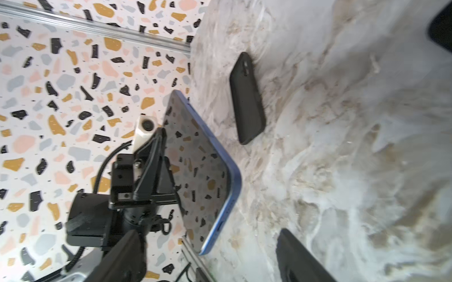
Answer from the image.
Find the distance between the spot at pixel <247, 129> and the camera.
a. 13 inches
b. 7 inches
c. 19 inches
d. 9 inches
a
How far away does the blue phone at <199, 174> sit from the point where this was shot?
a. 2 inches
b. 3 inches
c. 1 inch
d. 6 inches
d
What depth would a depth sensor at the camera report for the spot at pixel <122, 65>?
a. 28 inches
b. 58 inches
a
